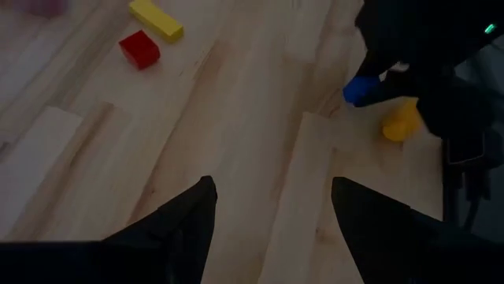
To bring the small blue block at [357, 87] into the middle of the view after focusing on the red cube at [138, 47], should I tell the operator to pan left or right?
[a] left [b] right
b
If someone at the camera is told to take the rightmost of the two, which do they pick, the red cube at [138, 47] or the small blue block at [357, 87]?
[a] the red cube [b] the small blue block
b
